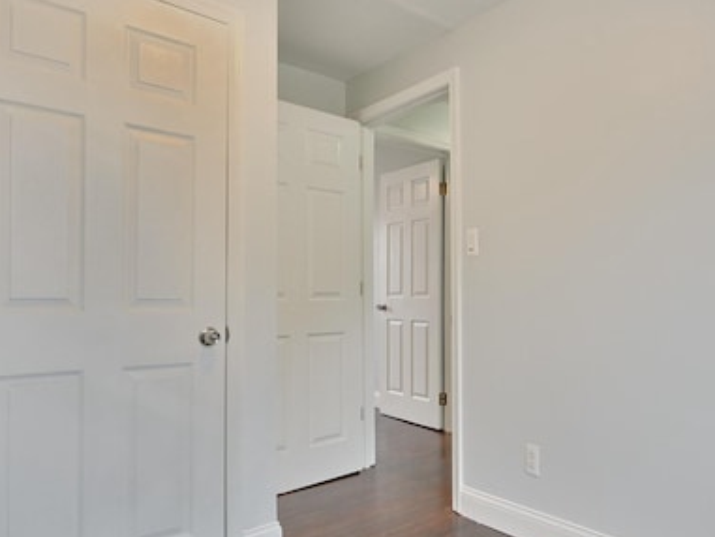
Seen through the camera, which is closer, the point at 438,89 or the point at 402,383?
the point at 438,89

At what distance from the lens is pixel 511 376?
2343mm

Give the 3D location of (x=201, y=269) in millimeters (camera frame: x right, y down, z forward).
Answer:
(-559, 10, 2114)

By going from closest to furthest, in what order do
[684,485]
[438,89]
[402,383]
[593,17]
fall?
[684,485] < [593,17] < [438,89] < [402,383]

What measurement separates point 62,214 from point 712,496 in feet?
7.59

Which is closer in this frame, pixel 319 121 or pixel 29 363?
pixel 29 363

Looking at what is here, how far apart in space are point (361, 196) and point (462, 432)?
152 centimetres

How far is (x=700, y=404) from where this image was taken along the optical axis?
1629 millimetres

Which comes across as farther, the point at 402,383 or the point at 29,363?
the point at 402,383

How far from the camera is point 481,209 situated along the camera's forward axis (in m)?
2.54

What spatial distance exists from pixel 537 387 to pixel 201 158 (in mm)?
1646

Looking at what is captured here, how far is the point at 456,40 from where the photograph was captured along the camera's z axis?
8.92 ft

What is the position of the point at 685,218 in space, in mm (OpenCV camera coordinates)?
(1152, -176, 1708)

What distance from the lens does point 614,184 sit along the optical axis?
1945mm

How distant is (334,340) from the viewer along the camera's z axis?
315cm

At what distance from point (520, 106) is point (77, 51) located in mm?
1677

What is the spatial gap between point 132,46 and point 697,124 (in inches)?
77.4

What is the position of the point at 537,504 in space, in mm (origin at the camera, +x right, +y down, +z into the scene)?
(788, 1028, 2167)

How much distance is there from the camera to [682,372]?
5.55ft

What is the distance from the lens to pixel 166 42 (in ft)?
6.86

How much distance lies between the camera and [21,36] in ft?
6.05

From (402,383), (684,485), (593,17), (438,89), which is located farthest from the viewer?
(402,383)

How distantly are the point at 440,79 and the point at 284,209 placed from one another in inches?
42.3
